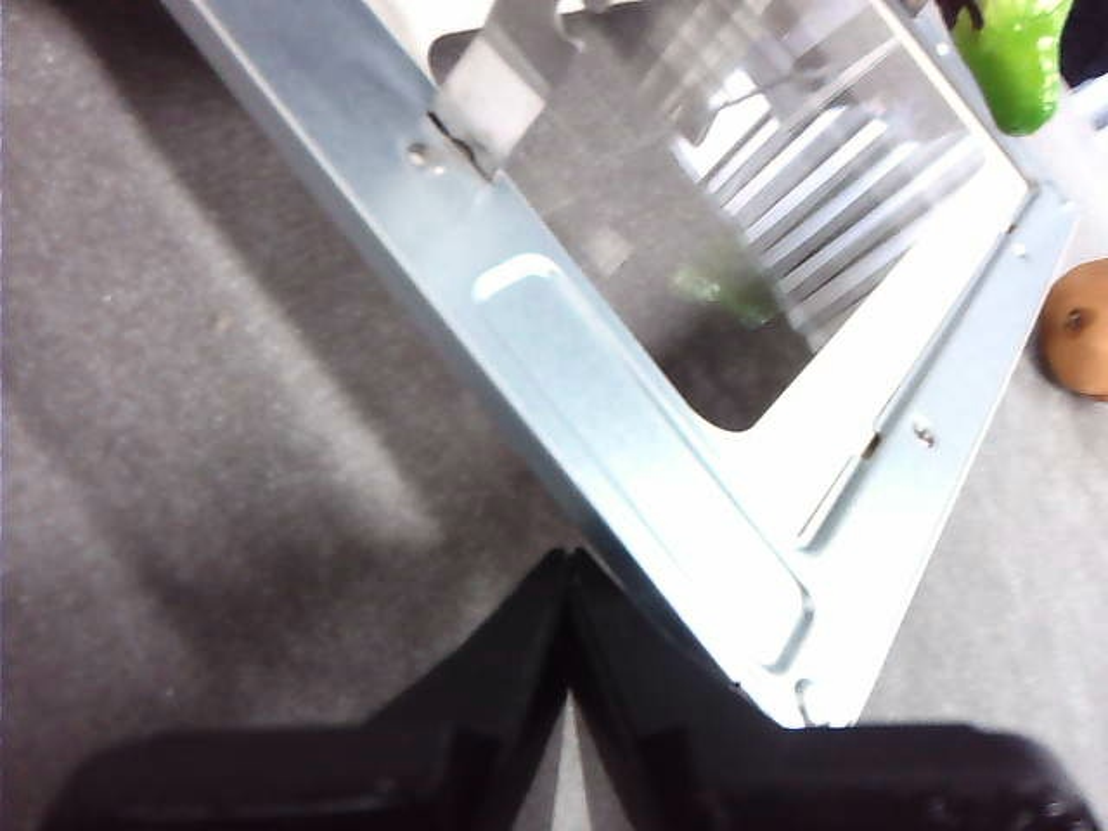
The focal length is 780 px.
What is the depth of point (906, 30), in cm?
29.1
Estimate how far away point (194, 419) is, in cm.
12.8
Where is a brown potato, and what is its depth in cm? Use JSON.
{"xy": [1075, 312], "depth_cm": 33.4}
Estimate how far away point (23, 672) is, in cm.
10.3
